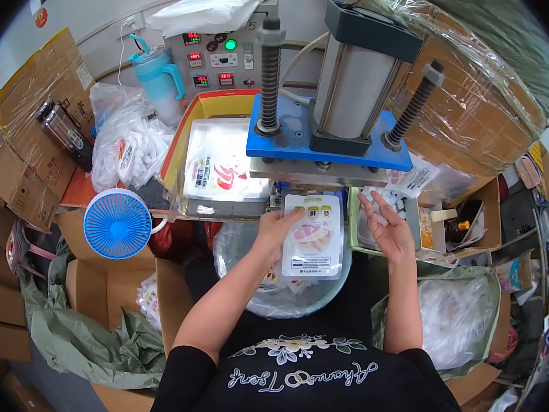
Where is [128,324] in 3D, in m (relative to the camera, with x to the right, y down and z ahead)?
(-0.692, 0.555, 0.695)

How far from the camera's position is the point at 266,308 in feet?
1.536

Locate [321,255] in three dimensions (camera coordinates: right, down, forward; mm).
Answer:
(90, 94, 391)

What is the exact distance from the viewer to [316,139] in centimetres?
23.6

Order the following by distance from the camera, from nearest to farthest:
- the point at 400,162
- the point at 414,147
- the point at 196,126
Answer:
the point at 400,162, the point at 414,147, the point at 196,126

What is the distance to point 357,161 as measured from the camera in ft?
0.841

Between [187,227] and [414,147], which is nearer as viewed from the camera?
[414,147]

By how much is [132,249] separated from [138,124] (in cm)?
34.7

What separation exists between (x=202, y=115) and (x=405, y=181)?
1.910 ft

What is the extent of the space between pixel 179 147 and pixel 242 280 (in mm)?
351

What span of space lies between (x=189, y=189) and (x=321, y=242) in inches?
11.68

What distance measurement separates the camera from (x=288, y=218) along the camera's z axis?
0.381m

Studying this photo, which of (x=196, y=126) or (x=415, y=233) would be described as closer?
(x=415, y=233)

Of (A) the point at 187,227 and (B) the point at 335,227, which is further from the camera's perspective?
(A) the point at 187,227

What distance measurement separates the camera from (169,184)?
1.379 feet

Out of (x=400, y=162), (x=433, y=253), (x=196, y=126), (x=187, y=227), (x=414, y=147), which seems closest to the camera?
(x=400, y=162)

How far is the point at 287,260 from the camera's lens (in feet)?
1.268

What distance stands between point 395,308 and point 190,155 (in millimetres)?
547

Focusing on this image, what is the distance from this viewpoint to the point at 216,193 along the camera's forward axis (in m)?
0.447

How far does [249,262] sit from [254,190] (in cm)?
22.2

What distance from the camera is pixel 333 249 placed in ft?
1.295

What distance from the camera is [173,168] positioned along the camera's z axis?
43.4cm

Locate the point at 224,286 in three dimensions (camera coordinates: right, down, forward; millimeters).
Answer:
(-81, 129, 313)
